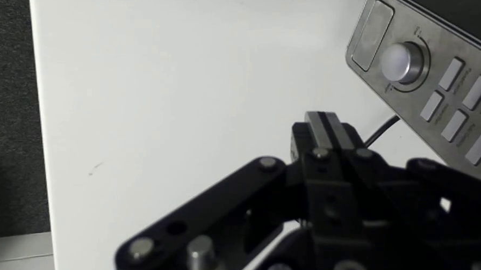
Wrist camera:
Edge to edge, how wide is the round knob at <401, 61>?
0.032 m

